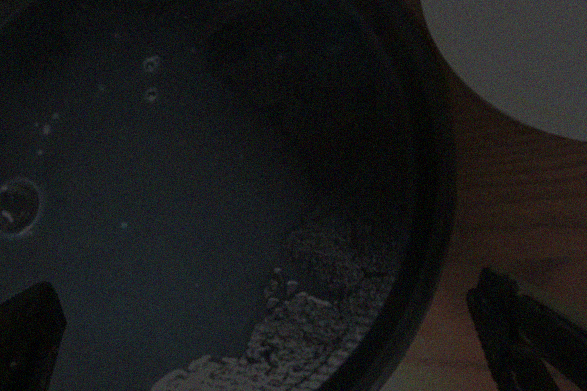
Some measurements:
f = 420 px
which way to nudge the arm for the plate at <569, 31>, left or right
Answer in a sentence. To grasp the plate at <569, 31>, the jaws have to slide right.
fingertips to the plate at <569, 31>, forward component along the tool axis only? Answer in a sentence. The remaining forward travel before the fingers are even with the plate at <569, 31> is 0.174 m.
